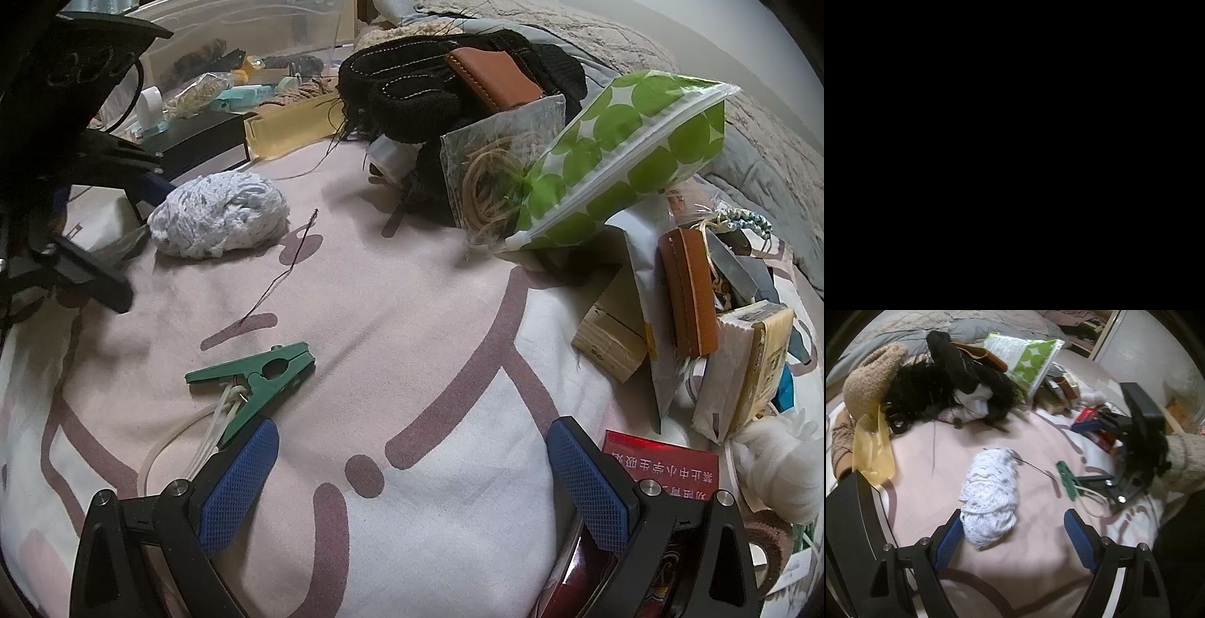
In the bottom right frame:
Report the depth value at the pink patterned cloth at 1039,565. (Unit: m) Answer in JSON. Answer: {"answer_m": 0.109}
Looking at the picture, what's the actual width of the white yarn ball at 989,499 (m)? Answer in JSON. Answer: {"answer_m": 0.052}
